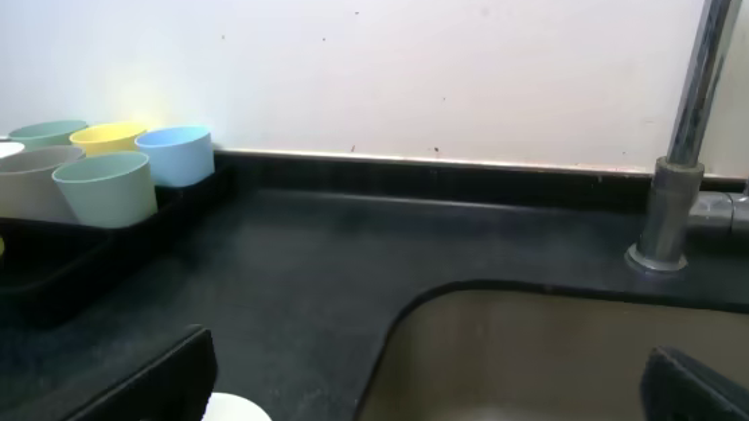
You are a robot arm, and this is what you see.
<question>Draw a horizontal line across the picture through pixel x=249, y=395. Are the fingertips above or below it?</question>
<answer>above</answer>
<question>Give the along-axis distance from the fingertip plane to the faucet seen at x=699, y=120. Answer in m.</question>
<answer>0.254 m</answer>
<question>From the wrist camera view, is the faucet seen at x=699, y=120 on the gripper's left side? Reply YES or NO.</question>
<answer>NO</answer>
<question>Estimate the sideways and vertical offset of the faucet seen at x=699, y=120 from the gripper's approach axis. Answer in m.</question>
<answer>0.202 m right, 0.027 m down</answer>
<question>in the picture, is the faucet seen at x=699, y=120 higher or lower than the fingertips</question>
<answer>higher</answer>
